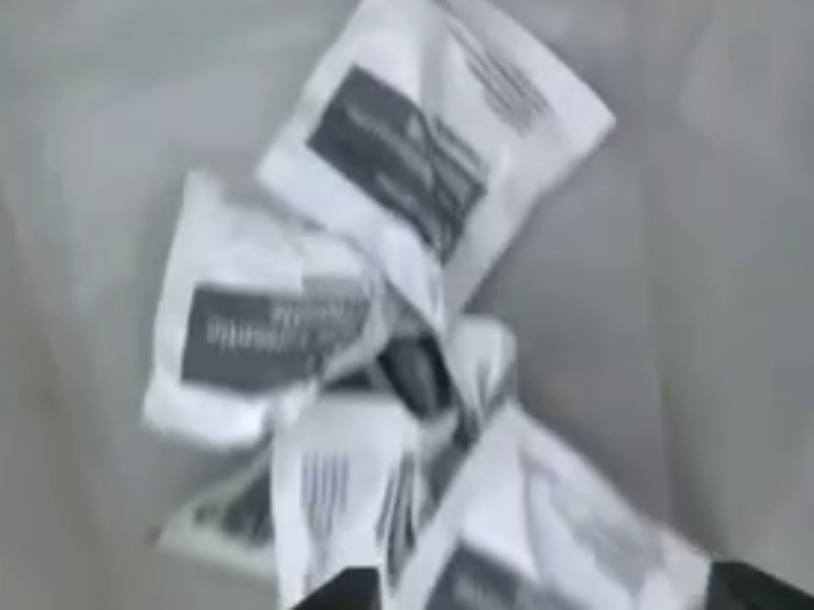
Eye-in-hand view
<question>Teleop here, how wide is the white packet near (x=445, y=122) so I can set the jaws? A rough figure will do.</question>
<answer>I'd estimate 5cm.</answer>
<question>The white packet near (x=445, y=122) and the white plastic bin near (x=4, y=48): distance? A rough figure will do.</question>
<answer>About 8cm.</answer>
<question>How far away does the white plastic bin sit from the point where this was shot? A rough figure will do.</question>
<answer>About 18cm from the camera.</answer>
